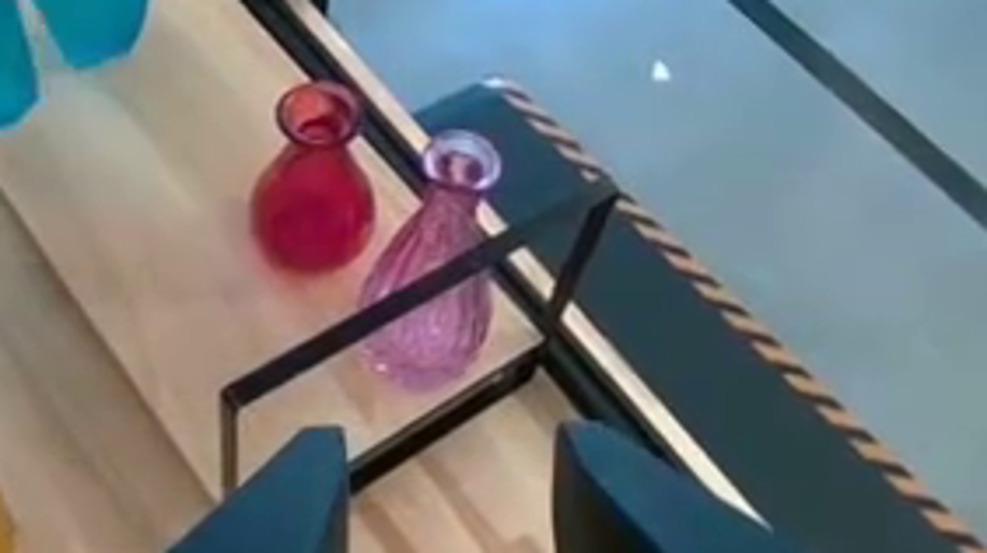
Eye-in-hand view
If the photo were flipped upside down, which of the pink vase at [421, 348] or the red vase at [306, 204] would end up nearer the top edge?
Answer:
The pink vase
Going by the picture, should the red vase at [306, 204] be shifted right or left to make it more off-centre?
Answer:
Left
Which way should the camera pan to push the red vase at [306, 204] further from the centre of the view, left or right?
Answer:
Right
